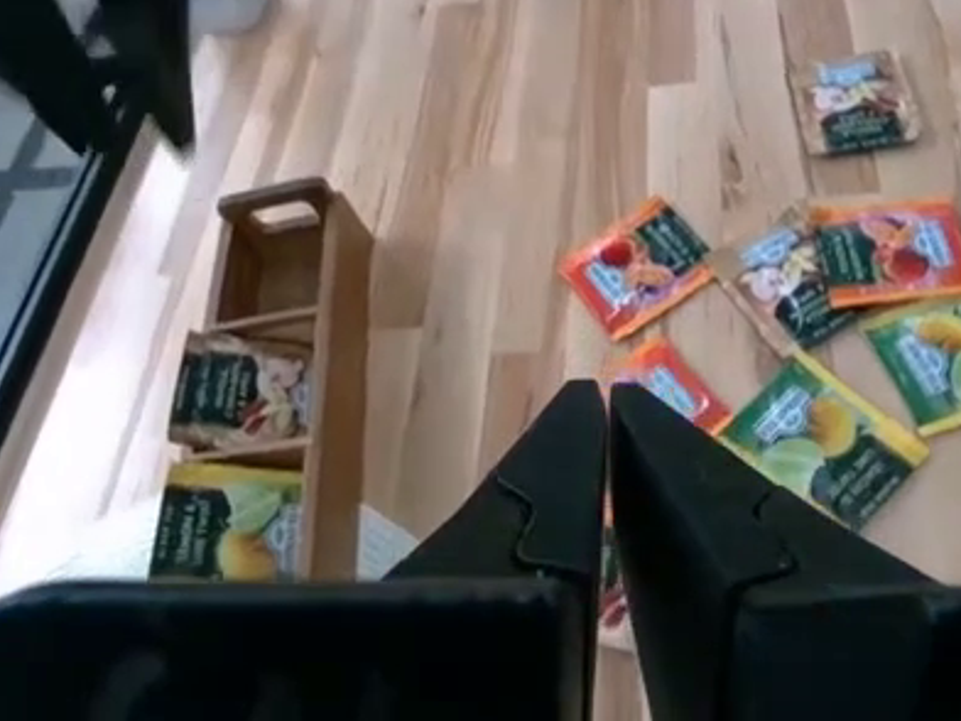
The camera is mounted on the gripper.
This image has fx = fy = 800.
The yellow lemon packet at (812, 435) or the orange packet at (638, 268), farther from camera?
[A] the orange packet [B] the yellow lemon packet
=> A
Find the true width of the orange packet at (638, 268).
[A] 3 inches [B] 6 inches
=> A
